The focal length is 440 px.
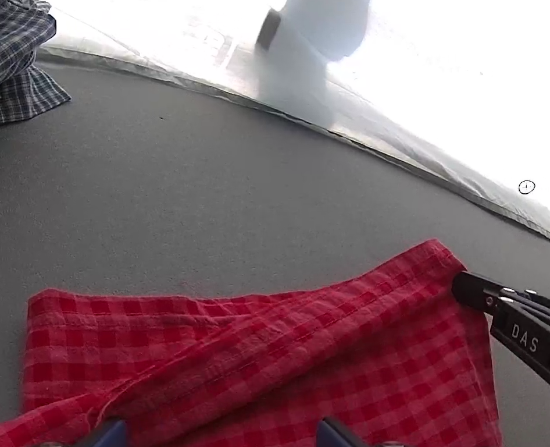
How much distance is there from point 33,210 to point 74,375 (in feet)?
0.409

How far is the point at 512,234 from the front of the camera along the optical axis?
0.527 metres

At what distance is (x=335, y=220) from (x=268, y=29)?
0.215 m

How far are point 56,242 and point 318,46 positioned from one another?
13.08 inches

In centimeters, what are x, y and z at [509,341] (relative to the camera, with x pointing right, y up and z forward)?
(10.6, -4.6, 16.8)

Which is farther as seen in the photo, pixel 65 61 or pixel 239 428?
pixel 65 61

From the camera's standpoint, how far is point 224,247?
0.903 feet

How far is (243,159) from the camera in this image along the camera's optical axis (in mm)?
370

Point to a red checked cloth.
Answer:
(252, 359)

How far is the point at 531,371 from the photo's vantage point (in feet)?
1.040

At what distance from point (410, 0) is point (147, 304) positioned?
39.4cm

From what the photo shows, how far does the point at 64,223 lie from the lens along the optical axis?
0.239 metres

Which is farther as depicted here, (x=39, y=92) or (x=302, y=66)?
(x=302, y=66)

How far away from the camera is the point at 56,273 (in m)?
0.209

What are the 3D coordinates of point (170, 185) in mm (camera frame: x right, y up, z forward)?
(-73, 28, 305)

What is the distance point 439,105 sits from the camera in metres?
0.478

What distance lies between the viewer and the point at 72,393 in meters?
0.154

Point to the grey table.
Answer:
[165,202]

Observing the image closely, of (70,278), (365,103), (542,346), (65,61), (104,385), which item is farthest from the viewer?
(365,103)
